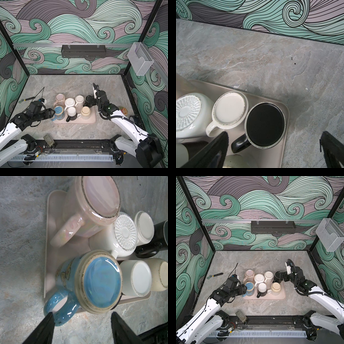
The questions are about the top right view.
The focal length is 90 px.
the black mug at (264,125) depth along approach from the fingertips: 63 mm.
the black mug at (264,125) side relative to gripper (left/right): Left.
